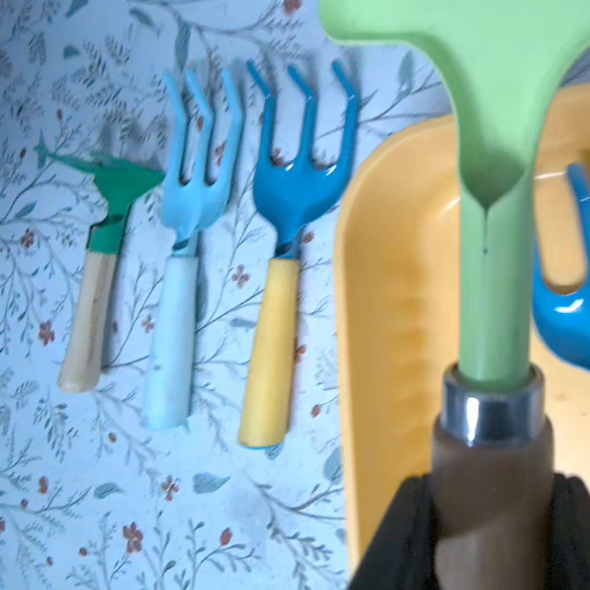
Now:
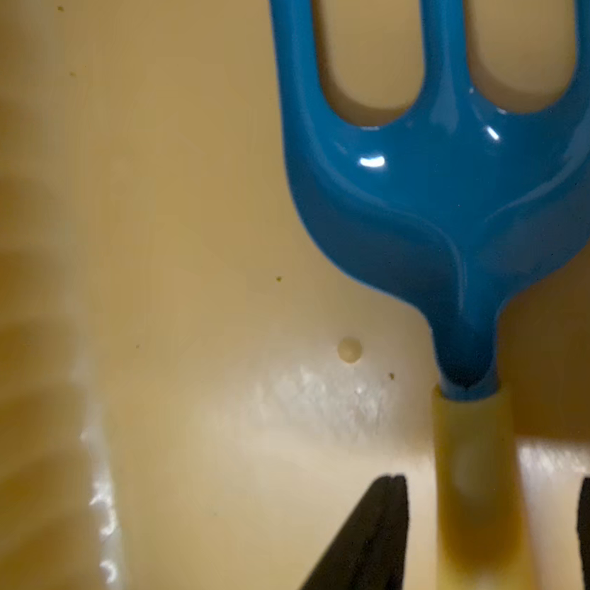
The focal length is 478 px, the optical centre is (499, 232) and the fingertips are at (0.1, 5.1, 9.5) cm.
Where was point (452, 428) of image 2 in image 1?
out of view
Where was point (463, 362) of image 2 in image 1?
out of view
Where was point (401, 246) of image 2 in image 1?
[583, 345]
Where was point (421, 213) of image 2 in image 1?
out of view
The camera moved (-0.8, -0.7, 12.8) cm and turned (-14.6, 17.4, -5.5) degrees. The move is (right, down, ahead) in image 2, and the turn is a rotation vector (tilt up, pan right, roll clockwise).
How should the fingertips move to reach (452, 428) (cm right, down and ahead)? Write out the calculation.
Same point in image 1: out of view, so can't triangulate
Estimated depth ≈ 9.8 cm
Right of the camera ≈ -1.0 cm
Down from the camera ≈ 3.8 cm
From the fingertips = (right, down, depth) - fingertips = (-1.0, 3.8, 9.8) - (0.1, 5.1, 9.5) = (-1.1, -1.3, 0.3) cm
Would closing now pinch that exact spot? maybe
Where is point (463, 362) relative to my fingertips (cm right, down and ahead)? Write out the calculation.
Same point in image 1: out of view, so can't triangulate
Estimated depth ≈ 10.2 cm
Right of the camera ≈ -0.8 cm
Down from the camera ≈ 2.6 cm
From the fingertips = (right, down, depth) - fingertips = (-0.8, 2.6, 10.2) - (0.1, 5.1, 9.5) = (-0.9, -2.5, 0.7) cm
Would closing now pinch that exact spot? no
